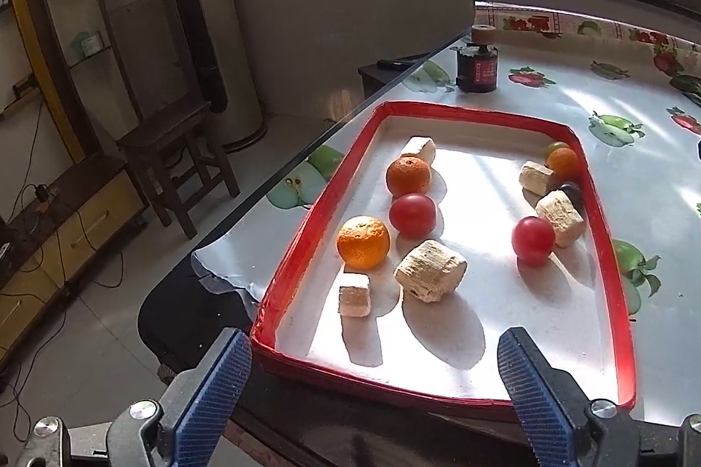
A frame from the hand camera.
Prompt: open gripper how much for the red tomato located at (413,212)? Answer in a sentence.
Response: A grasp on the red tomato located at (413,212) requires a jaw opening of about 3.3cm.

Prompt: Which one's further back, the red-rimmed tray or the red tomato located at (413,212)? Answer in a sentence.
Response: Of the red-rimmed tray and the red tomato located at (413,212), the one sitting further away is the red tomato.

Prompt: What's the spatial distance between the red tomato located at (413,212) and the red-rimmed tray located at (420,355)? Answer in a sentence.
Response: The estimated distance from the red-rimmed tray located at (420,355) to the red tomato located at (413,212) is 9.9cm.

